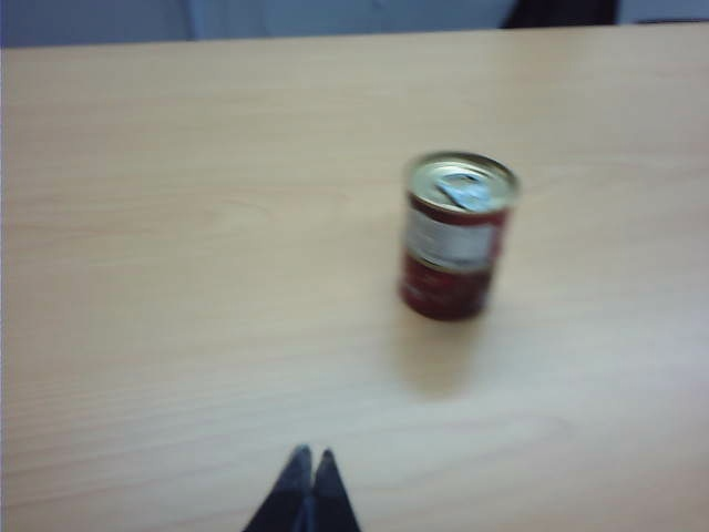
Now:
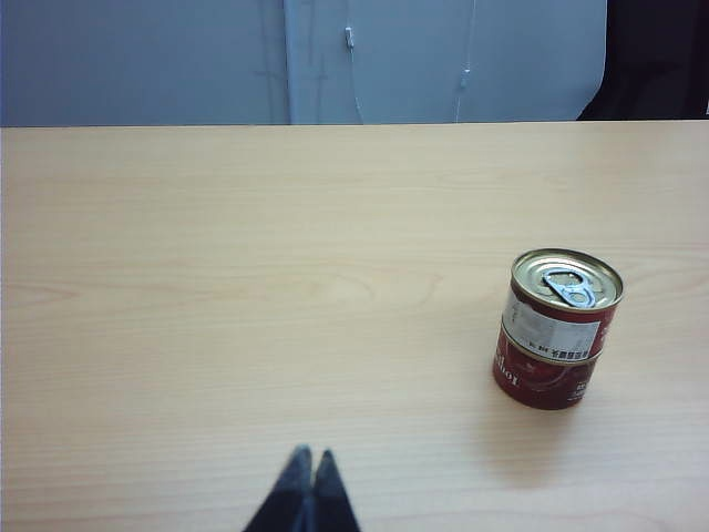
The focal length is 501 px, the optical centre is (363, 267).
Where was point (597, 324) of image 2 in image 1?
[491, 226]
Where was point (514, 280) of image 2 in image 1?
[408, 187]
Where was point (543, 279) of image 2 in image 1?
[436, 184]
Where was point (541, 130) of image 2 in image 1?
[455, 40]
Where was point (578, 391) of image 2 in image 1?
[480, 300]
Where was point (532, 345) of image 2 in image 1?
[431, 255]
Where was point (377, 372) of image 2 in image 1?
[278, 301]
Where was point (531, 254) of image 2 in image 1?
[425, 158]
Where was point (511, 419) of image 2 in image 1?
[416, 334]
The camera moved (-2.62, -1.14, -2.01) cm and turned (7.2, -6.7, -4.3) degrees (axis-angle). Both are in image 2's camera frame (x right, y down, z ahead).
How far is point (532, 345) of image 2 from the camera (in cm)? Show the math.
In image 1: (431, 255)
Lens distortion: small
With the camera's turn undone = (431, 255) rotated by (-7.2, 6.7, 4.3) degrees = (491, 326)
Shift in x = 491 - 532 = -41 px
Pixels from centre = 491 - 363 = 128 px
Depth = (focal length * move right - pixels from centre * move ahead) / shift = (501 * (-2.62) - 128 * (-2.01)) / (-41) = (-1312.62 - (-257.28)) / (-41) = -1055.34 / (-41) = 25.7 cm
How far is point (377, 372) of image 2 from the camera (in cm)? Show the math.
In image 1: (278, 301)
Lens distortion: small
With the camera's turn undone = (278, 301) rotated by (-7.2, 6.7, 4.3) degrees = (332, 360)
Shift in x = 332 - 377 = -45 px
Pixels from centre = 332 - 363 = -31 px
Depth = (focal length * move right - pixels from centre * move ahead) / shift = (501 * (-2.62) - (-31) * (-2.01)) / (-45) = (-1312.62 - 62.31) / (-45) = -1374.93 / (-45) = 30.6 cm
